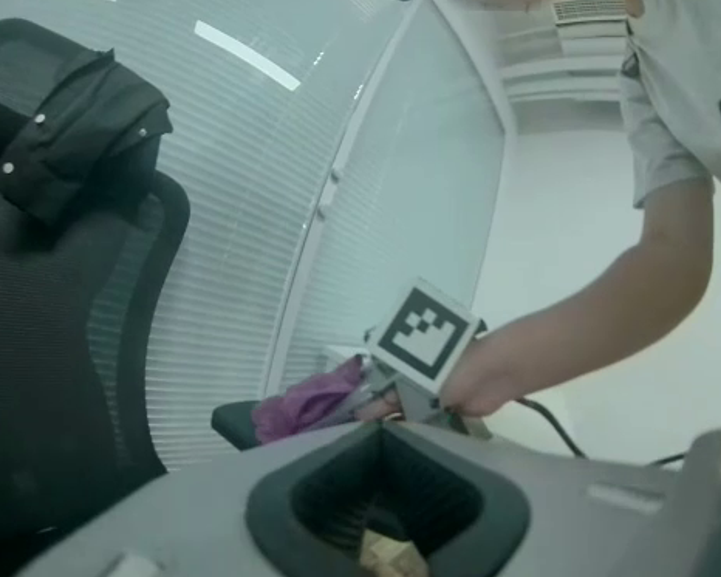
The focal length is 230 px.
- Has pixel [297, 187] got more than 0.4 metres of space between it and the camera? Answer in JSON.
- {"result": true}
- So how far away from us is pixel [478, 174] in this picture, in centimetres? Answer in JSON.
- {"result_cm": 117.1}
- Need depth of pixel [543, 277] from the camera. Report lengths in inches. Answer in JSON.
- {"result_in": 47.0}
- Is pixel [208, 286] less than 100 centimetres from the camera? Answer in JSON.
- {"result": true}
